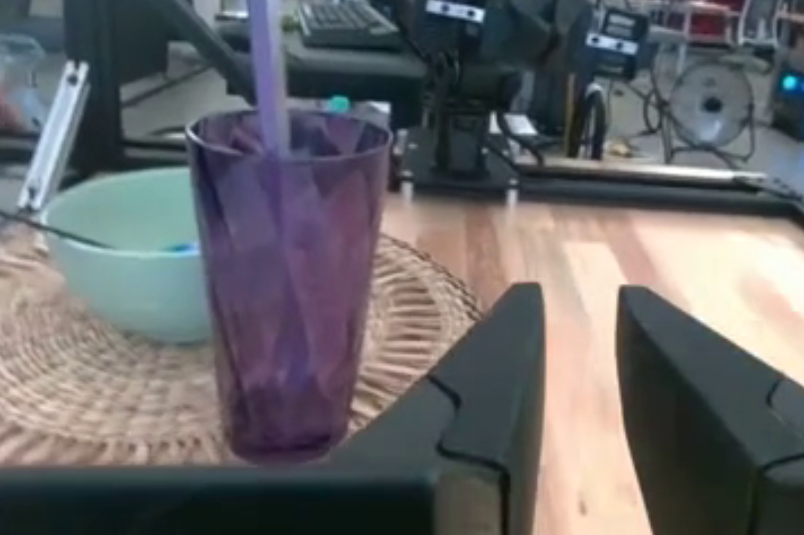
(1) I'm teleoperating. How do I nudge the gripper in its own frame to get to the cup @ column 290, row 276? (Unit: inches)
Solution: Move the gripper 4.3 in left, 3.6 in down and 7.4 in forward.
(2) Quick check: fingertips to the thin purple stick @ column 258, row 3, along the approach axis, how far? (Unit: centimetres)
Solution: About 17.1 cm along the axis.
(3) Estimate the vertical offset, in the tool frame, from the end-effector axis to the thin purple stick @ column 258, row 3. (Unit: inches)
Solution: It's 1.0 in up.
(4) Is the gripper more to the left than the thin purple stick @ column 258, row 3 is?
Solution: No.
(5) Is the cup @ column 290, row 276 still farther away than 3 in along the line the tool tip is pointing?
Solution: Yes.
